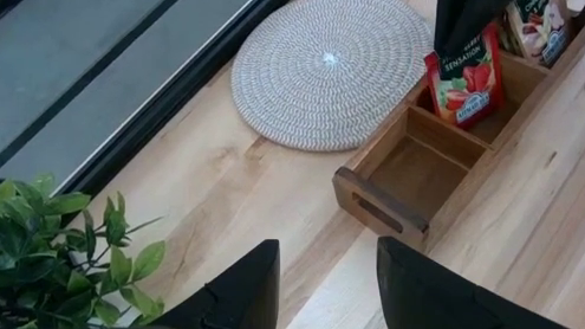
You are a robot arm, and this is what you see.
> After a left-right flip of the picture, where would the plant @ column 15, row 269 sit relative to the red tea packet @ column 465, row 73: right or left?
Right
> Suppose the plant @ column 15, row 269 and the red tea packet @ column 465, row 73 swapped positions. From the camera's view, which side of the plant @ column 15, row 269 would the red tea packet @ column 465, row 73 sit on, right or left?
Left
